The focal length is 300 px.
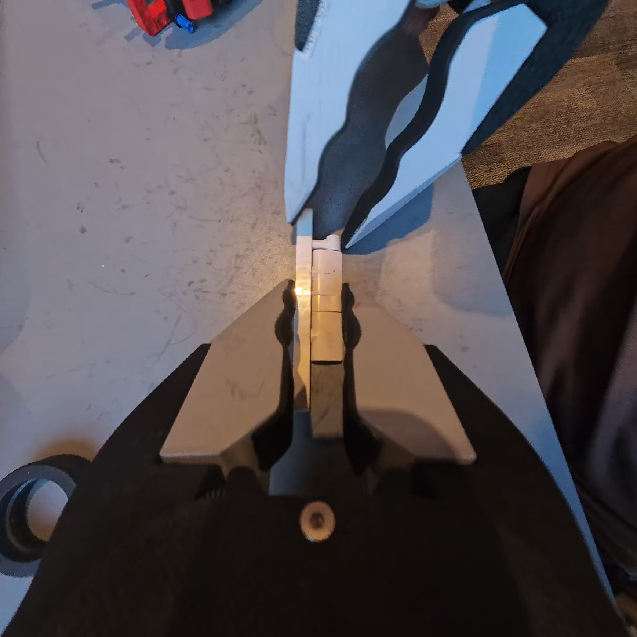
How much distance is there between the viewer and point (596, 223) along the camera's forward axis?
19.4 centimetres

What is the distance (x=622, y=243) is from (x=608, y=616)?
0.706 ft

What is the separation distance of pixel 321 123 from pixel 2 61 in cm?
21.4

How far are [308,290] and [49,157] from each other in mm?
164

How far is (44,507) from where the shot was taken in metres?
0.14

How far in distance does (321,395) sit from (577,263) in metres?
0.19

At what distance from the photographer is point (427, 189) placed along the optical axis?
0.17 metres

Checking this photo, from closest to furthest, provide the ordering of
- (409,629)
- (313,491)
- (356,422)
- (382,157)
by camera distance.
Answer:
(409,629)
(356,422)
(313,491)
(382,157)

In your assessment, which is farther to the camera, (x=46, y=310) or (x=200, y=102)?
(x=200, y=102)

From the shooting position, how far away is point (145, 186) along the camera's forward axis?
0.534ft

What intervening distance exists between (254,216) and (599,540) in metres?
0.35

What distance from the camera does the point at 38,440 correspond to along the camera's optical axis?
140 mm

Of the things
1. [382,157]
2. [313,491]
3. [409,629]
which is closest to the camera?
[409,629]

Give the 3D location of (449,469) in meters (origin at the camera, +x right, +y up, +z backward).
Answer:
(0.027, -0.031, -0.062)

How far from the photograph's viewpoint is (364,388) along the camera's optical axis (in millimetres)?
80

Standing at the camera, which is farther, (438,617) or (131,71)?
(131,71)

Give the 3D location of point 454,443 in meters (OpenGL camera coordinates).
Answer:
(0.031, -0.028, -0.066)

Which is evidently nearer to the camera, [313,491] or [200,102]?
[313,491]

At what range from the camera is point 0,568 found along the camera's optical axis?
0.390ft

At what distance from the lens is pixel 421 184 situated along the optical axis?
127 mm

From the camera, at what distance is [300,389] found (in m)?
0.14

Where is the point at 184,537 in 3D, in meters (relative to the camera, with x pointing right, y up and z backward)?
(-0.022, -0.035, -0.048)

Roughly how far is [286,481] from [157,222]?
0.487ft
